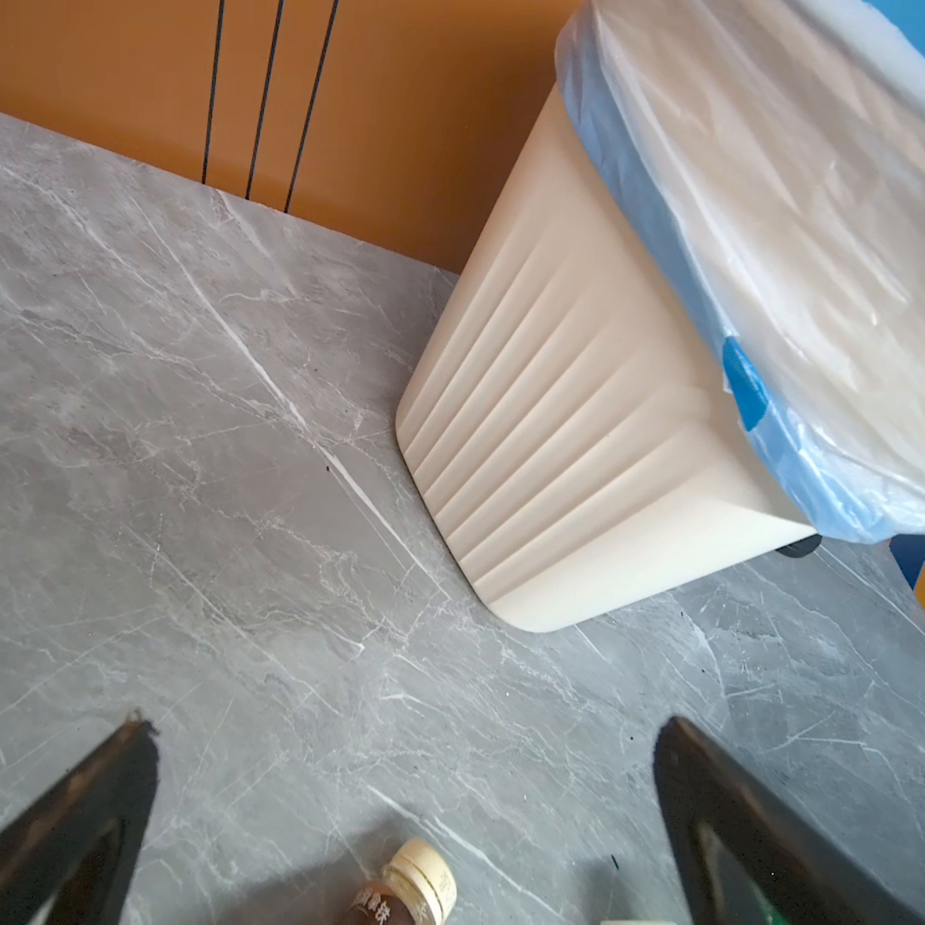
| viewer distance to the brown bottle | 0.231 metres |
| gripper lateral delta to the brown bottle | 0.004 metres to the right |
